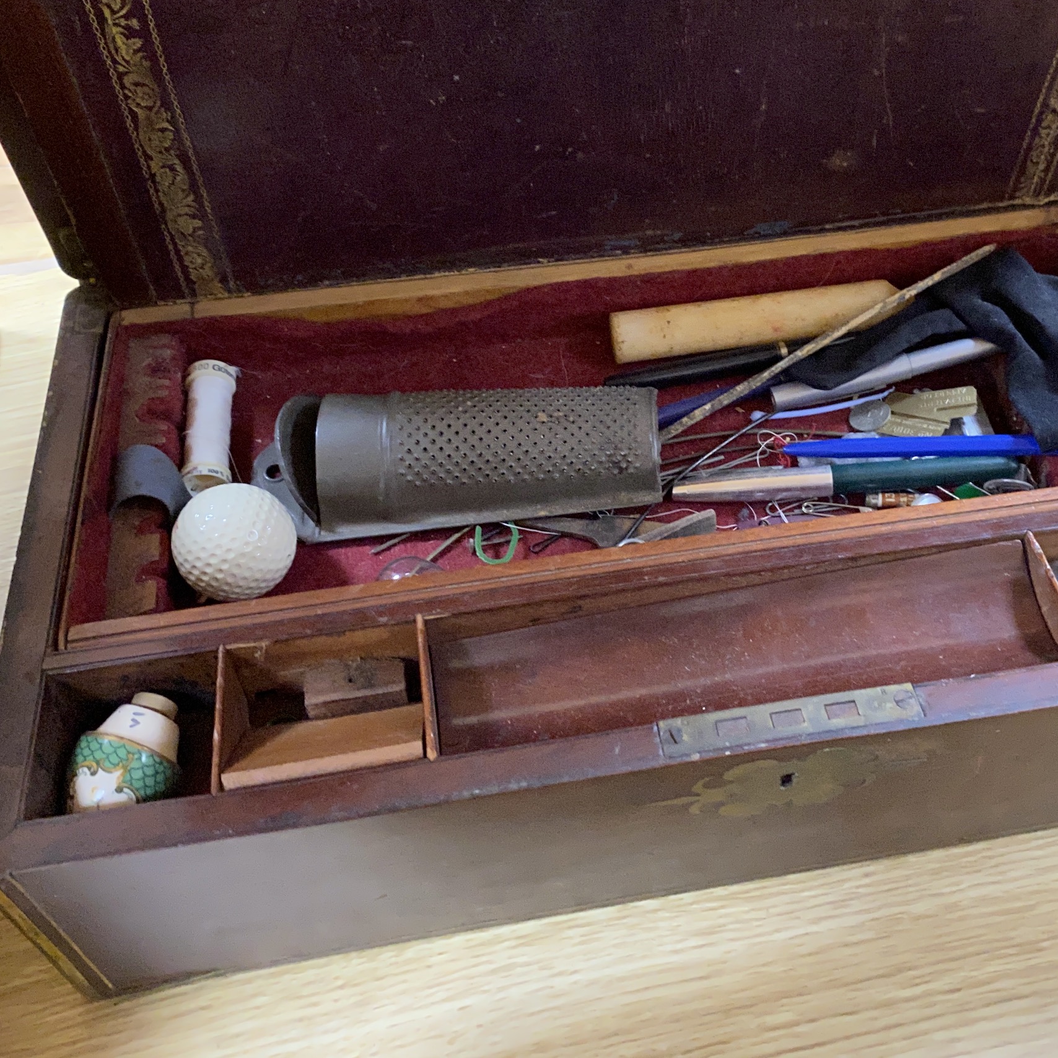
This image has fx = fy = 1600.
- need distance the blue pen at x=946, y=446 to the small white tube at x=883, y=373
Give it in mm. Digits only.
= 44
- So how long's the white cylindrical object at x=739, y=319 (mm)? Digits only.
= 112
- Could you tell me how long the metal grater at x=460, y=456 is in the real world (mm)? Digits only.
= 144
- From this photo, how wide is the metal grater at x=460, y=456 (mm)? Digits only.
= 47
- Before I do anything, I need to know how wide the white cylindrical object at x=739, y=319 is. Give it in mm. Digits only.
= 19
